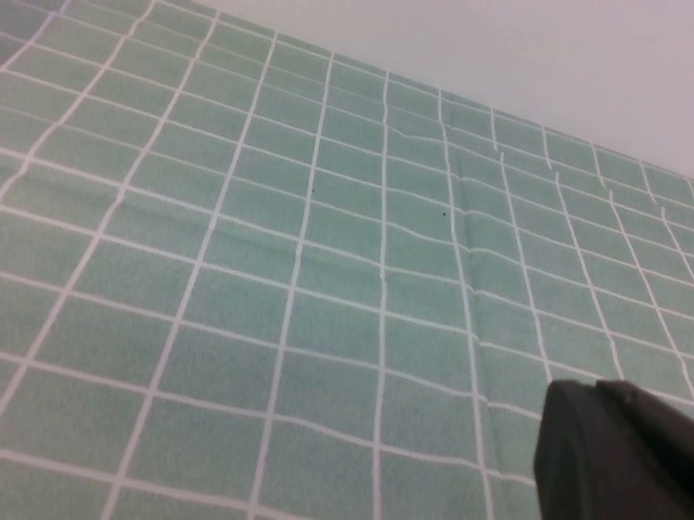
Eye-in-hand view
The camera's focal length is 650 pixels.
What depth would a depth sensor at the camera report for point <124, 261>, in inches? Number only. 13.9
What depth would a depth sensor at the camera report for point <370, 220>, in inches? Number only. 18.1
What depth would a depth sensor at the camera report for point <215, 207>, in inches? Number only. 16.2
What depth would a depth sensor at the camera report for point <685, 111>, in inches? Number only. 26.6
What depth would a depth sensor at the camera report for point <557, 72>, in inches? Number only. 26.1
